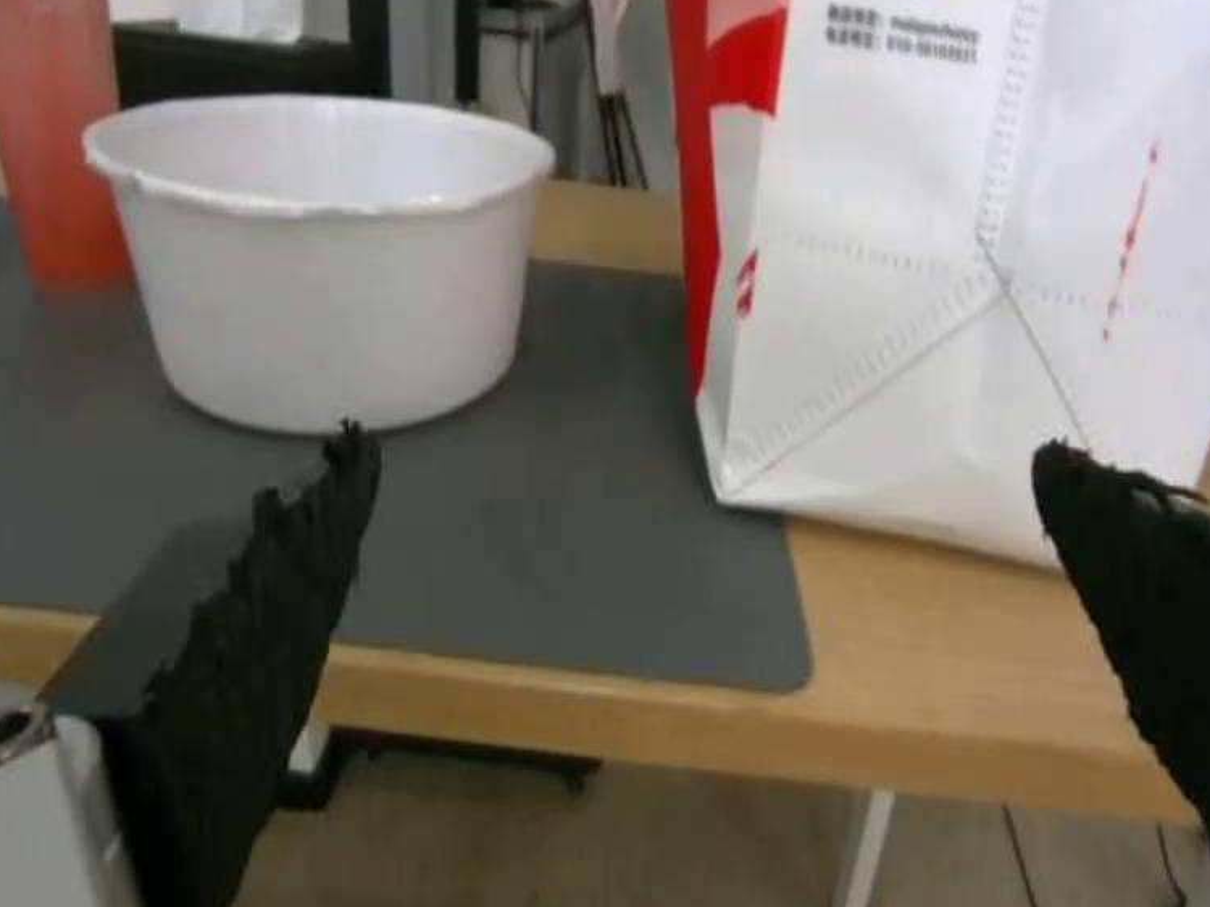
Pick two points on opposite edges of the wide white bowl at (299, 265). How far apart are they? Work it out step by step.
True size ≈ 18.6 cm
Edge pixels: (133, 265), (526, 265)
Size in pixels = 526 - 133 = 393 px
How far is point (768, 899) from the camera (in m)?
1.232
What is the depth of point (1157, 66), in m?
0.286
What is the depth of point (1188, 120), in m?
0.289
